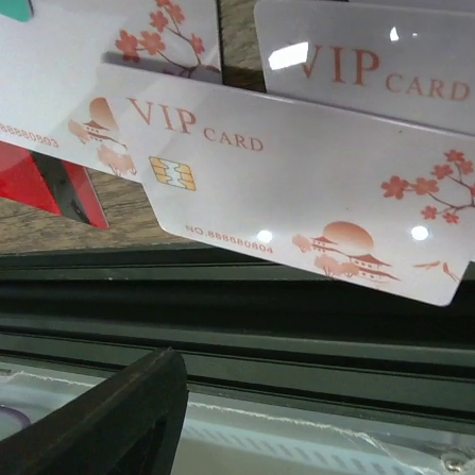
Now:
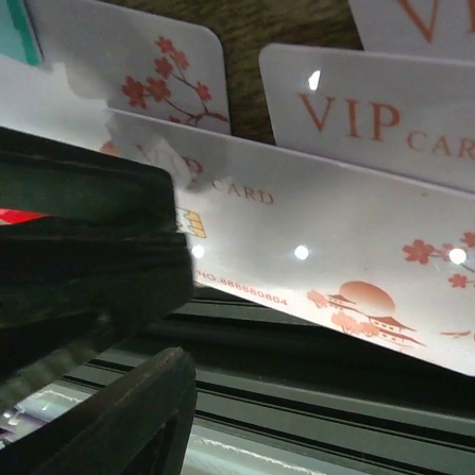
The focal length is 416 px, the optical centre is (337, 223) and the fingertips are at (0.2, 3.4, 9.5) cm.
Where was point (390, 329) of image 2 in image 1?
[368, 267]
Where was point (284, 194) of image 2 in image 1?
[273, 141]
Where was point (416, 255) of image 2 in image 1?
[392, 191]
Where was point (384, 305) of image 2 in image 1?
[363, 243]
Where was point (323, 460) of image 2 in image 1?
[305, 409]
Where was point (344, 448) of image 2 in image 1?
[325, 395]
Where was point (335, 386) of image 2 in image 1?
[317, 331]
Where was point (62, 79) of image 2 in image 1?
[53, 33]
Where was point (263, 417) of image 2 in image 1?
[245, 372]
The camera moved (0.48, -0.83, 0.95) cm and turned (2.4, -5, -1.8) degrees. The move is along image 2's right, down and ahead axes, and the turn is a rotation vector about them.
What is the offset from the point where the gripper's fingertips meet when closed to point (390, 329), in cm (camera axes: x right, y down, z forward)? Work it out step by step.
Same point in image 1: (368, 267)
Lens distortion: small
Corrected for the turn = (368, 267) rotated by (-2.4, 5, 1.8) degrees = (403, 287)
Shift in y = 287 - 329 = -42 px
Pixels from centre = 287 - 223 = 64 px
Depth = (focal length * move down - pixels from centre * move ahead) / shift = (416 * (-0.83) - 64 * 0.95) / (-42) = (-345.28 - 60.8) / (-42) = -406.08 / (-42) = 9.7 cm
Right of the camera = (x - centre x) * depth / focal length = (390 - 337) * 9.7 / 416 = 1.2 cm
Down from the camera = (y - centre y) * depth / focal length = (329 - 223) * 9.7 / 416 = 2.5 cm
From the fingertips = (right, down, depth) - fingertips = (1.2, 2.5, 9.7) - (0.2, 3.4, 9.5) = (1.0, -0.9, 0.2) cm
If I closed now, would that point be between the fingertips? maybe
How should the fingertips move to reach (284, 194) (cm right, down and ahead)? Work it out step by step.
Same point in image 1: (273, 141)
Lens distortion: small
Corrected for the turn = (273, 141) rotated by (-2.4, 5, 1.8) degrees = (312, 158)
Shift in y = 158 - 194 = -36 px
Pixels from centre = 158 - 223 = -65 px
Depth = (focal length * move down - pixels from centre * move ahead) / shift = (416 * (-0.83) - (-65) * 0.95) / (-36) = (-345.28 - (-61.75)) / (-36) = -283.53 / (-36) = 7.9 cm
Right of the camera = (x - centre x) * depth / focal length = (284 - 337) * 7.9 / 416 = -1.0 cm
Down from the camera = (y - centre y) * depth / focal length = (194 - 223) * 7.9 / 416 = -0.6 cm
From the fingertips = (right, down, depth) - fingertips = (-1.0, -0.6, 7.9) - (0.2, 3.4, 9.5) = (-1.2, -4.0, -1.6) cm
If I closed now, would that point be between the fingertips? no
